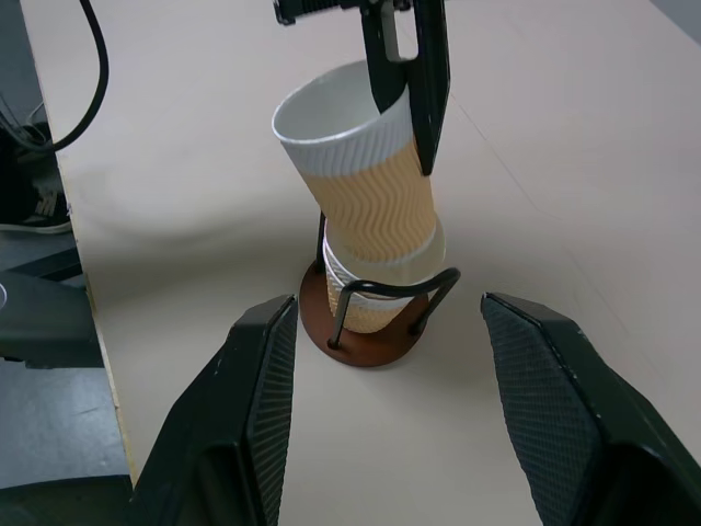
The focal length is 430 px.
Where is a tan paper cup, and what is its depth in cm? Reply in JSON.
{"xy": [354, 153], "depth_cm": 17.0}
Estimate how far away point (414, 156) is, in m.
0.188
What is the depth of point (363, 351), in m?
0.316
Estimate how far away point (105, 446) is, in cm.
93.5
